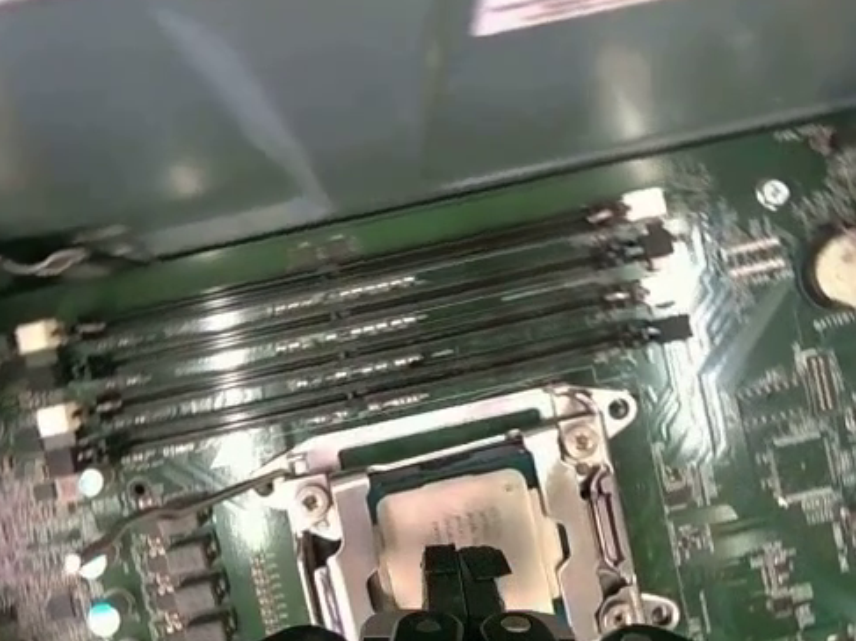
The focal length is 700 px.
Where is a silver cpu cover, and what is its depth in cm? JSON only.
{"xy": [531, 492], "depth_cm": 17.6}
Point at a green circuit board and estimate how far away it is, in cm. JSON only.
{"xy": [800, 413], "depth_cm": 18.3}
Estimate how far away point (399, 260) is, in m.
0.179
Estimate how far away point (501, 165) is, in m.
0.164
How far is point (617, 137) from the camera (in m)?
0.159
